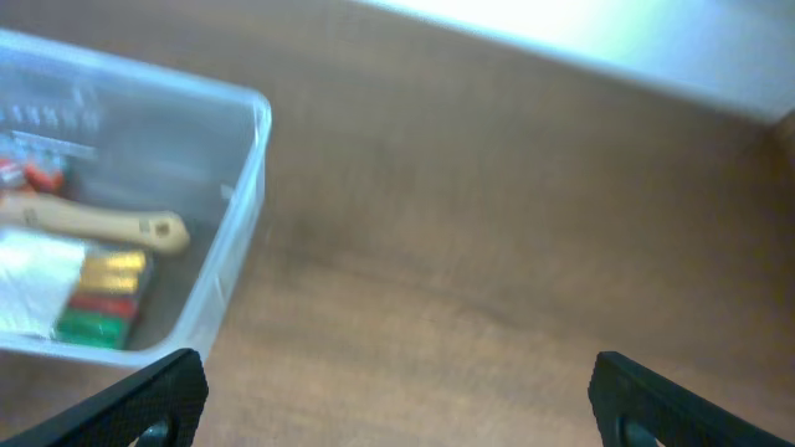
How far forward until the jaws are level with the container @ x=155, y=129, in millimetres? approx. 247 millimetres
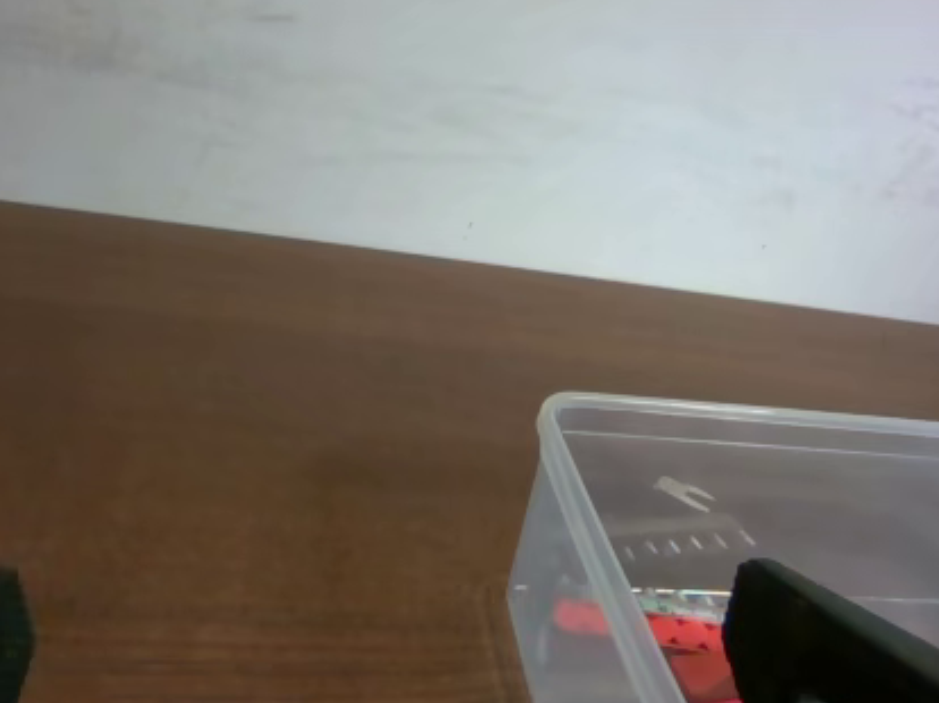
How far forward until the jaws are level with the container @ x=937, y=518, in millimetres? approx. 195 millimetres
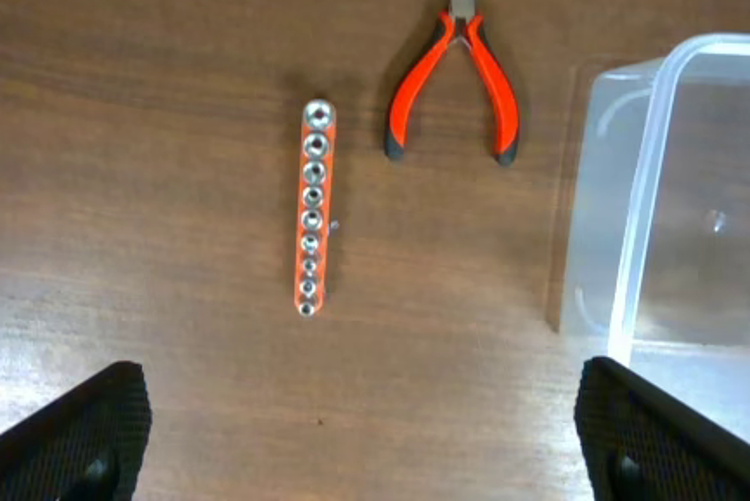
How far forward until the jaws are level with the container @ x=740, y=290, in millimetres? approx. 204 millimetres
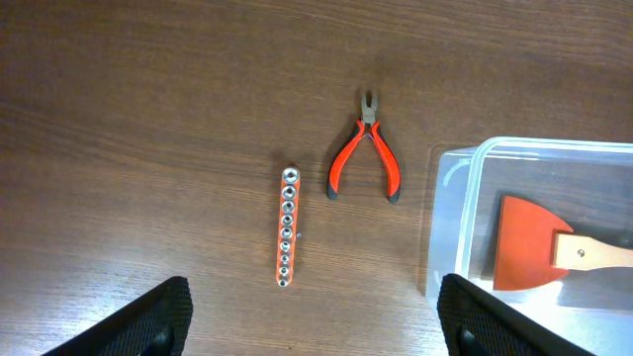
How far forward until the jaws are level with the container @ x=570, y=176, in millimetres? approx. 229 millimetres
